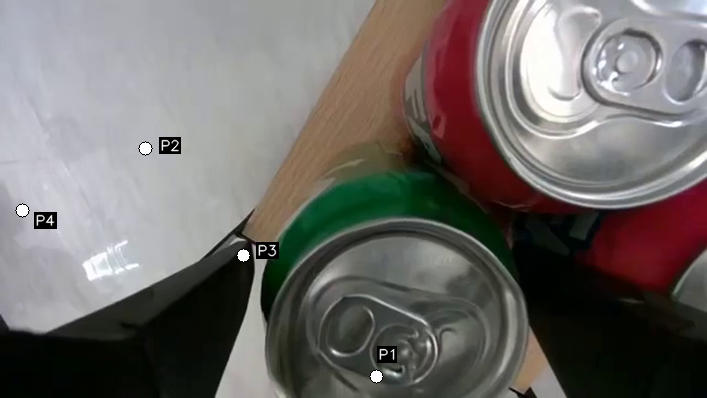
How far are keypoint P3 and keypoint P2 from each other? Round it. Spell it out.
nineteen centimetres
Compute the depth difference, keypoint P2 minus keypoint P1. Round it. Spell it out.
sixteen centimetres
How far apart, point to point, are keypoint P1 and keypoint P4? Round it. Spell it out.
twenty-nine centimetres
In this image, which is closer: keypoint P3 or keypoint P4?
keypoint P3
